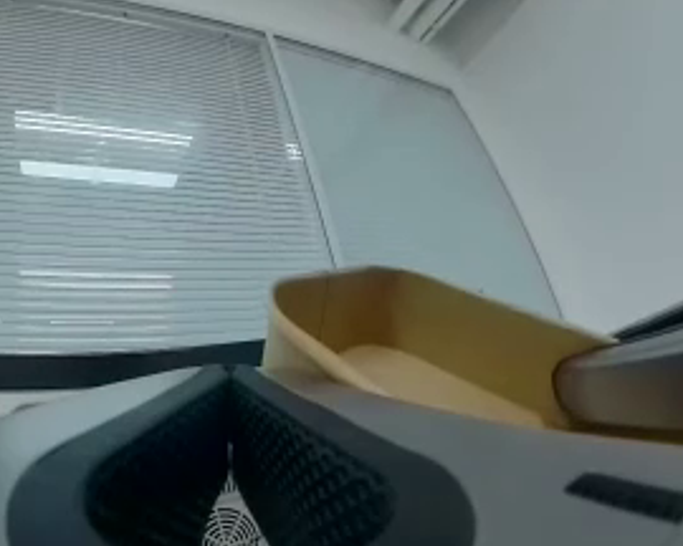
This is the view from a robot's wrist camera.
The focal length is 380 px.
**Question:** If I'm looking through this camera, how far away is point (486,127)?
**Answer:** approximately 6.2 feet

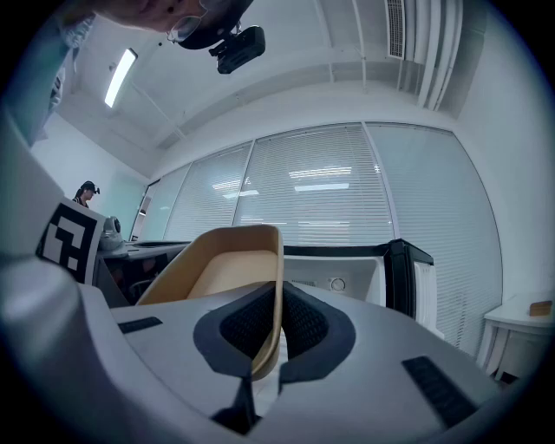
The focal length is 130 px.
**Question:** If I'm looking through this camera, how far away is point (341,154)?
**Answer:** approximately 2.9 feet

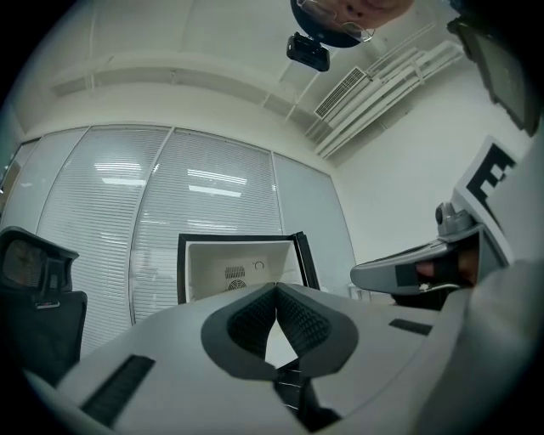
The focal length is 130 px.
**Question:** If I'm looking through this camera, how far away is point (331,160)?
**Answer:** approximately 7.3 feet

